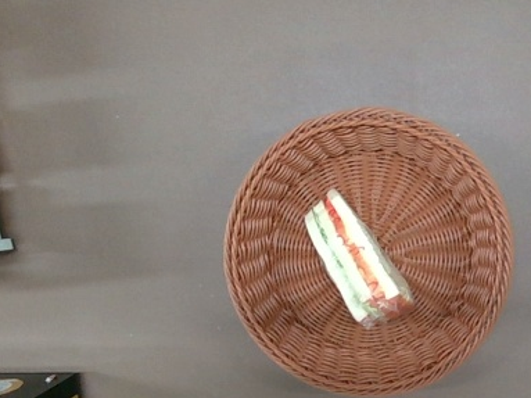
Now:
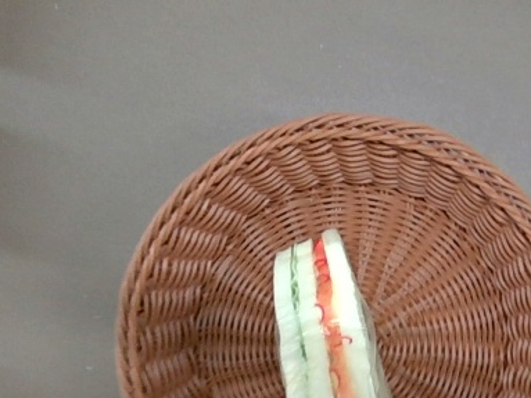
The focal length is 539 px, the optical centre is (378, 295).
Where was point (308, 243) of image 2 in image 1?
[320, 203]
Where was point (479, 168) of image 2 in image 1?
[404, 120]
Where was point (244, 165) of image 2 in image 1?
[267, 171]
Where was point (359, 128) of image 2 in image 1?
[325, 123]
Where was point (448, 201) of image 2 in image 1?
[396, 146]
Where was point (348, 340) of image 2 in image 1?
[362, 248]
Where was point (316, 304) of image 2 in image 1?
[338, 235]
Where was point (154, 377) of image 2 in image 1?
[261, 315]
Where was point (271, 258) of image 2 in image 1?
[302, 221]
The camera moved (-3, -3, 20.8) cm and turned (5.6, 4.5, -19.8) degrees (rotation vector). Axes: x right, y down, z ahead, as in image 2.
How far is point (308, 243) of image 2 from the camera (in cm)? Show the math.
In image 1: (320, 203)
Lens distortion: small
Without the rotation = (320, 203) rotated by (-5.6, -4.5, 19.8) degrees = (304, 234)
Disparity in y = 234 - 243 = -9 px, too small to triangulate
Depth by eye ≈ 35.0 cm
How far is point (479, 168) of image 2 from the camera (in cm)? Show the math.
In image 1: (404, 120)
Lens distortion: small
Without the rotation = (404, 120) rotated by (-5.6, -4.5, 19.8) degrees = (409, 188)
Disparity in x = 409 - 479 = -70 px
Pixels from centre = 409 - 378 = 31 px
Depth = (focal length × move right - pixels from centre × move ahead) / disparity = (539 × (-3) - 31 × 20.8) / (-70) = (-1617 - 644.8) / (-70) = -2261.8 / (-70) = 32.3 cm
